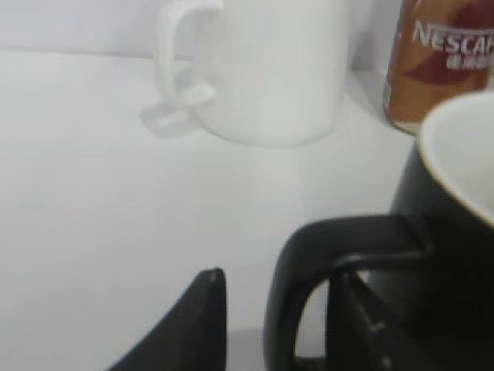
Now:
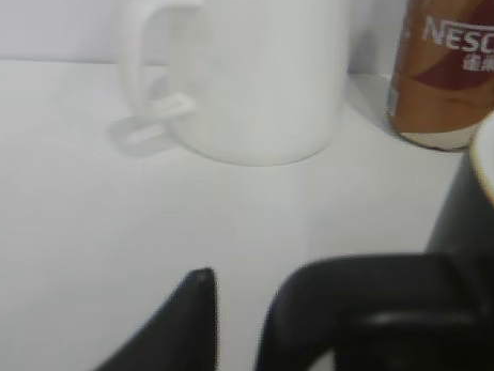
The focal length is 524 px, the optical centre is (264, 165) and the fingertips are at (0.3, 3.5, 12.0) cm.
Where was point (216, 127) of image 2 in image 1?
[234, 114]
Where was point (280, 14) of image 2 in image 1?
[288, 19]
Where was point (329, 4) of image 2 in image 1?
[331, 10]
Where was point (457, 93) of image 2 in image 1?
[441, 88]
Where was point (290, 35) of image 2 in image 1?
[296, 37]
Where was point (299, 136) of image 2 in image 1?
[305, 123]
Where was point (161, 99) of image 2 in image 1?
[188, 89]
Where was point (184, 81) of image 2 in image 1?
[207, 74]
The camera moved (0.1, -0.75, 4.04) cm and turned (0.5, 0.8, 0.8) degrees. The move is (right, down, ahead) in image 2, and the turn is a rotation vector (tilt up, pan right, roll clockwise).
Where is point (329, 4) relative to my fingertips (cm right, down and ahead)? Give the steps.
Match in image 1: (331, 10)
Lens distortion: small
With the camera's turn undone = (331, 10) rotated by (-0.5, -0.8, -0.8) degrees = (321, 14)
Shift in y = 14 − 4 = 10 px
Pixels from centre = 14 − 165 = -151 px
Depth = (focal length × move down − pixels from centre × move ahead) / shift = (524 × (-0.75) − (-151) × 4.04) / 10 = (-393 − (-610.04)) / 10 = 217.04 / 10 = 21.7 cm
Right of the camera = (x − centre x) × depth / focal length = (329 − 264) × 21.7 / 524 = 2.7 cm
Down from the camera = (y − centre y) × depth / focal length = (4 − 165) × 21.7 / 524 = -6.7 cm
Offset = (right, down, depth) − fingertips = (2.7, -6.7, 21.7) − (0.3, 3.5, 12.0) = (2.4, -10.2, 9.7) cm
Between the fingers? no
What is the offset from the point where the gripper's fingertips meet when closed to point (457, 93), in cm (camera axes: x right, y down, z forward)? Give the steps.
Match in image 1: (441, 88)
Lens distortion: small
With the camera's turn undone = (441, 88) rotated by (-0.5, -0.8, -0.8) degrees = (432, 91)
Shift in x = 432 − 457 = -25 px
Pixels from centre = 432 − 264 = 168 px
Depth = (focal length × move right − pixels from centre × move ahead) / shift = (524 × 0.1 − 168 × 4.04) / (-25) = (52.4 − 678.72) / (-25) = -626.32 / (-25) = 25.1 cm
Right of the camera = (x − centre x) × depth / focal length = (457 − 264) × 25.1 / 524 = 9.2 cm
Down from the camera = (y − centre y) × depth / focal length = (93 − 165) × 25.1 / 524 = -3.4 cm
Offset = (right, down, depth) − fingertips = (9.2, -3.4, 25.1) − (0.3, 3.5, 12.0) = (8.9, -6.9, 13.1) cm
Between the fingers? no
